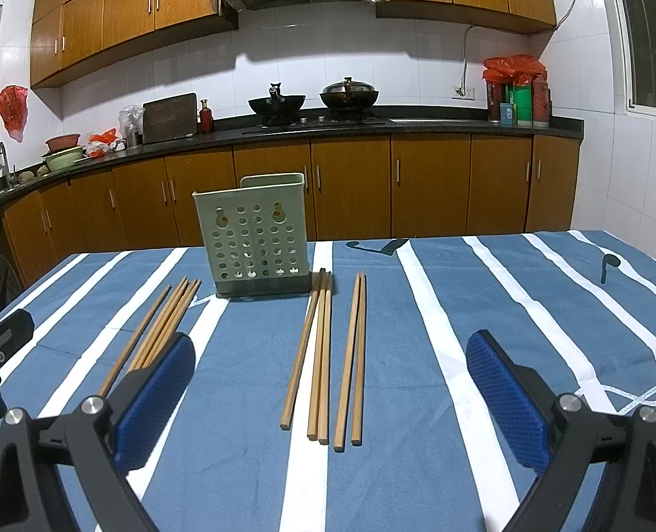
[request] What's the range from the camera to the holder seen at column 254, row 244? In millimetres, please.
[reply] 385 mm.
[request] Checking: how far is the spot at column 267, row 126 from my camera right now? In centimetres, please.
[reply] 162.7 cm.
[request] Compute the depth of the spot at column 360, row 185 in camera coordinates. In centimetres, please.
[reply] 151.7 cm.
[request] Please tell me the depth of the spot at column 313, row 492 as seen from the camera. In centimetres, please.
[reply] 18.0 cm.
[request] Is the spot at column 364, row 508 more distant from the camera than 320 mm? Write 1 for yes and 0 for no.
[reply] 0
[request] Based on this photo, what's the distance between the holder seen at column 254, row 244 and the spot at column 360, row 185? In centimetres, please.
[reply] 121.1 cm.
